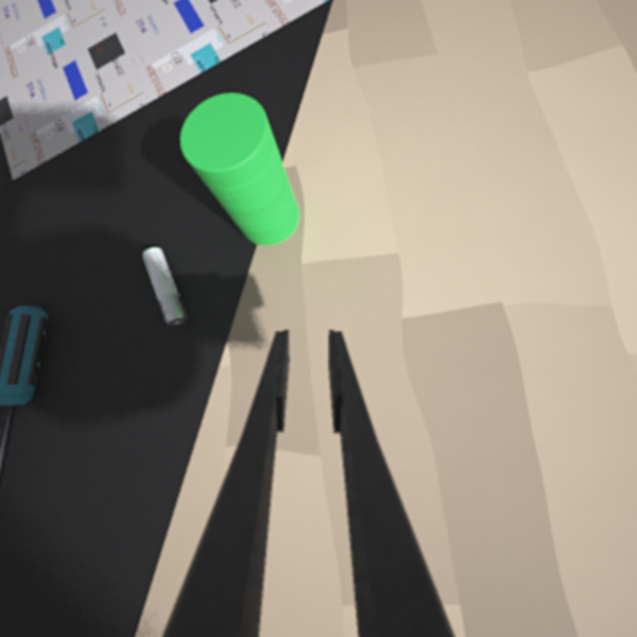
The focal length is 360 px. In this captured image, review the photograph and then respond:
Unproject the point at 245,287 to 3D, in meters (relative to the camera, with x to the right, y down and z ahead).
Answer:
(-0.040, -0.017, 0.192)

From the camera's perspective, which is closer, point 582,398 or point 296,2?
point 582,398

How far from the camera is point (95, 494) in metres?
0.181

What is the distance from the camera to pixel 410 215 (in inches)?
7.43

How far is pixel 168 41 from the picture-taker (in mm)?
229

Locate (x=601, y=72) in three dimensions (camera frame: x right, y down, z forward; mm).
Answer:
(147, -130, 191)

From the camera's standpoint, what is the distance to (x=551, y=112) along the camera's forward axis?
0.623ft

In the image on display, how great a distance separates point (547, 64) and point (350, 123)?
10.8cm

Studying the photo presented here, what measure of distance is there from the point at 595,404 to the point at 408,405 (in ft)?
0.248

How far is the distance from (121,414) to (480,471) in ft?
0.565

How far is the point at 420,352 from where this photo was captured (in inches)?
6.94

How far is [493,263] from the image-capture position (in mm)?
180

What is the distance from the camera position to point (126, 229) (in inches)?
8.11

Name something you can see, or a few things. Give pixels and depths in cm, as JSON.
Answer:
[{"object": "battery", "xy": [163, 286], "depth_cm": 18.5}, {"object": "cylinder", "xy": [242, 166], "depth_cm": 12.4}]

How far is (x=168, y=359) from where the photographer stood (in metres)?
0.189

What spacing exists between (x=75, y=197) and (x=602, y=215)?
29.2cm
